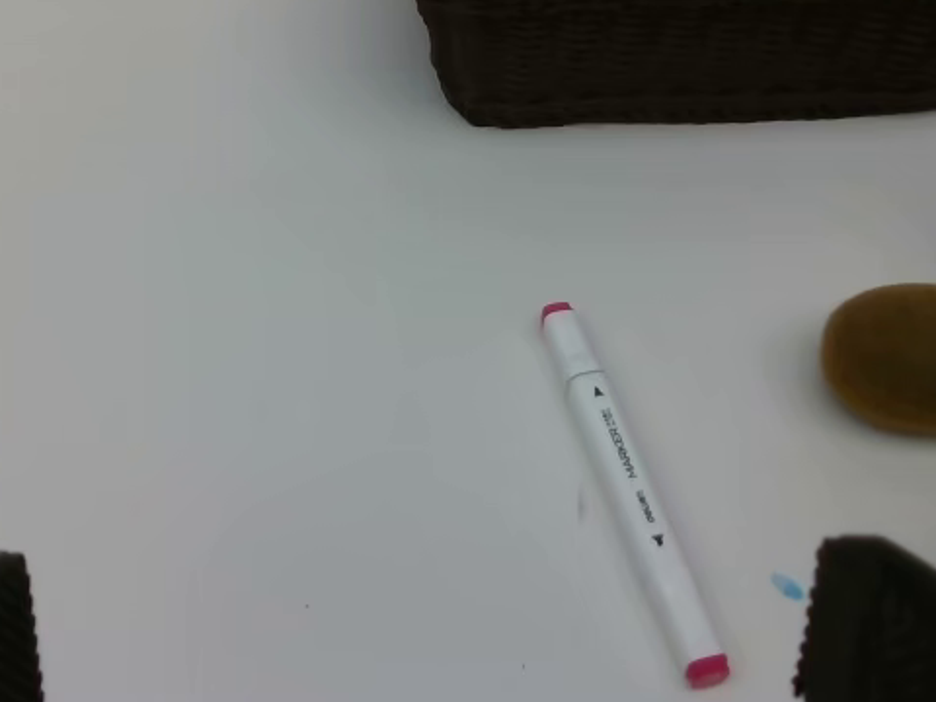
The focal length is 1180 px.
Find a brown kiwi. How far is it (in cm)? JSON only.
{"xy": [911, 350], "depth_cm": 43.1}
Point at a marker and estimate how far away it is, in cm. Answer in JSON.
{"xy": [652, 545], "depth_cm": 39.2}
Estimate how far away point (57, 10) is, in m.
0.618
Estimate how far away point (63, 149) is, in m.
0.546
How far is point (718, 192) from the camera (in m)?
0.525
